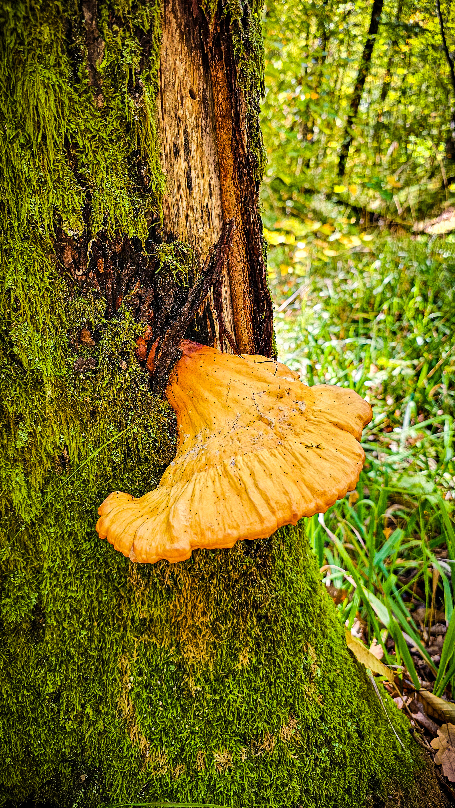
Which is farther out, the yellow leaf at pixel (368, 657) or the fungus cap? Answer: The yellow leaf
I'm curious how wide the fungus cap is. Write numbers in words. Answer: Twenty centimetres
